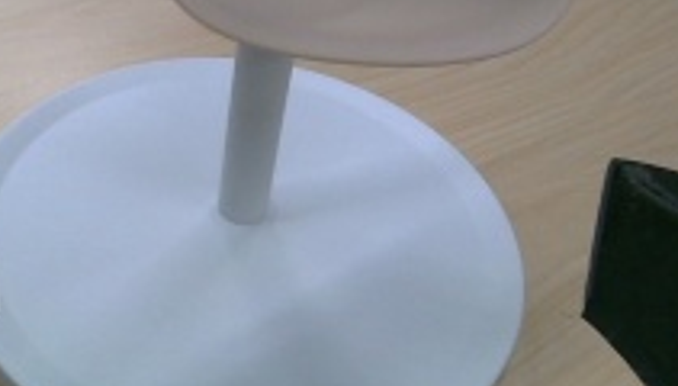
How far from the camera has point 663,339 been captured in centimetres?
9.2

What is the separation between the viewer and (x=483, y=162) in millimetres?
336

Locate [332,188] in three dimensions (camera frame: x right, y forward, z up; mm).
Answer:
(-4, 285, 2)

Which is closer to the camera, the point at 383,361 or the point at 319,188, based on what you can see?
the point at 383,361

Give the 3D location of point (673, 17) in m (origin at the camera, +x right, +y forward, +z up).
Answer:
(0.220, 0.501, 0.118)

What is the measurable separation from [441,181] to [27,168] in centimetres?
16.8

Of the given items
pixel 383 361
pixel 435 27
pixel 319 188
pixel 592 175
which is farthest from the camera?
pixel 592 175

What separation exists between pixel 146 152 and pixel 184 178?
0.072 ft

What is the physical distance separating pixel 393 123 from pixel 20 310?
181mm

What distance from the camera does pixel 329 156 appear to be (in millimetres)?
299

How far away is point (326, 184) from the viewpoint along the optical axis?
28.7 centimetres

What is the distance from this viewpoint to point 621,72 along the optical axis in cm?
42.8

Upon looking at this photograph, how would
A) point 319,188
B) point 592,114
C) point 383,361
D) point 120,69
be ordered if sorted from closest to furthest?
point 383,361 < point 319,188 < point 120,69 < point 592,114

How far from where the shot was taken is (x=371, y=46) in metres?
0.163

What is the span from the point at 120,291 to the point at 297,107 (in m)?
0.129

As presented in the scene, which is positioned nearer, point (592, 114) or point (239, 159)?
point (239, 159)

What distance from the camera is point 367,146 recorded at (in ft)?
1.012

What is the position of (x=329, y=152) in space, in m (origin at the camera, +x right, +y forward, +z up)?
(-0.005, 0.302, 0.017)

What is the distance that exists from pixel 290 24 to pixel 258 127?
78mm

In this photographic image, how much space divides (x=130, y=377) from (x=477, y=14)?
0.465 ft

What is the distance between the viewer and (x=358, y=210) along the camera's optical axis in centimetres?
27.8

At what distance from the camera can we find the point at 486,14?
16.9 cm
